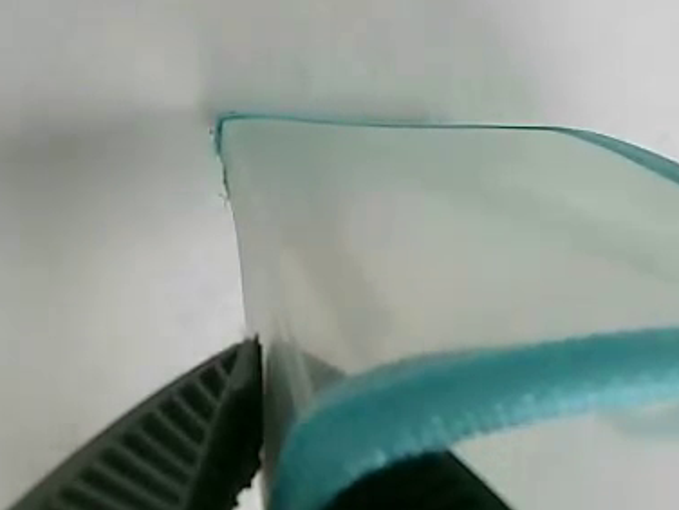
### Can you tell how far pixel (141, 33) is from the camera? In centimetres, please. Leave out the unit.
30.7

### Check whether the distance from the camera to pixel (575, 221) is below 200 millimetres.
No

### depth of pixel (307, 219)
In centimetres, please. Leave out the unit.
26.1

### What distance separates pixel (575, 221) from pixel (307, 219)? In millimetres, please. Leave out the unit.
94

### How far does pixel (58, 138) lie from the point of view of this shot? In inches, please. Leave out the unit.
11.8

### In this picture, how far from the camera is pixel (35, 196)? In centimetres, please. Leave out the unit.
29.6

